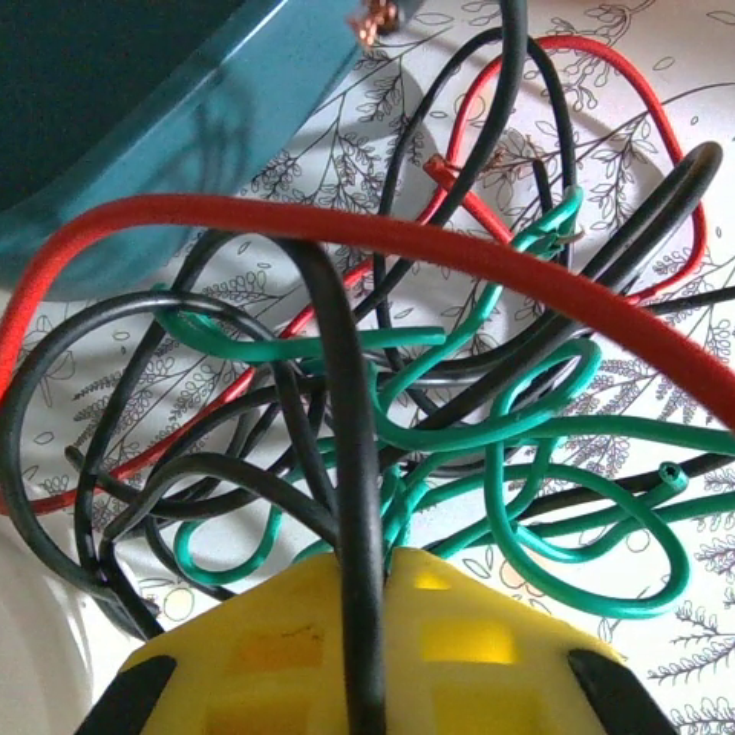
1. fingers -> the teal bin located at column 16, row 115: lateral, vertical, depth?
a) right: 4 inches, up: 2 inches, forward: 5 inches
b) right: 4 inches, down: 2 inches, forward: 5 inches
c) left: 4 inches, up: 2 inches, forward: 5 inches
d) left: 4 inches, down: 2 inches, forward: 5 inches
c
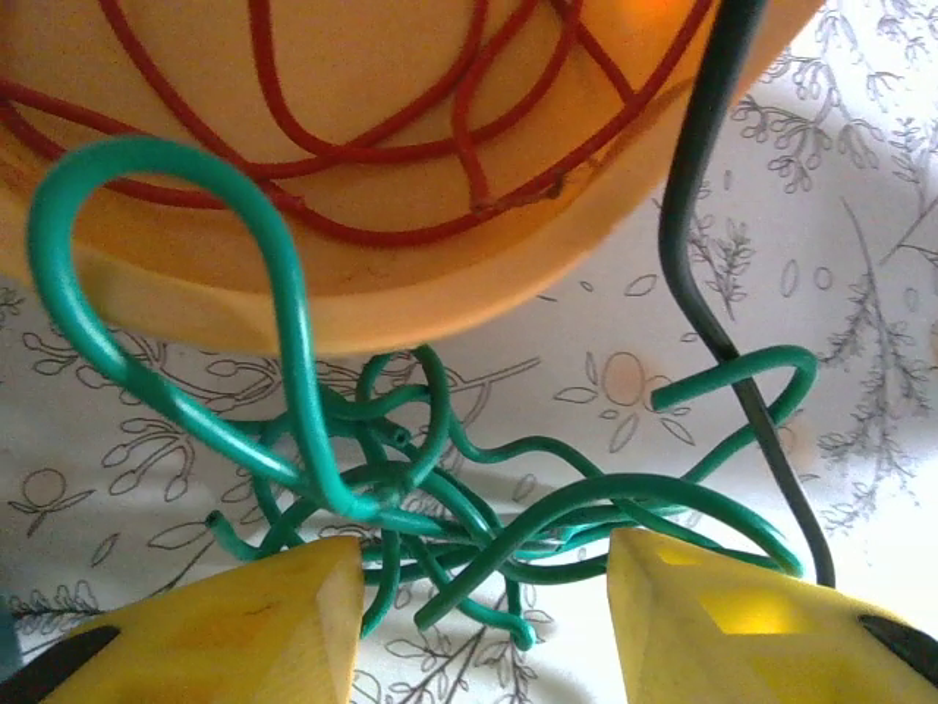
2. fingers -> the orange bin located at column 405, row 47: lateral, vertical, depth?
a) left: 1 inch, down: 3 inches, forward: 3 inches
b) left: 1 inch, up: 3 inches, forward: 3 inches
b
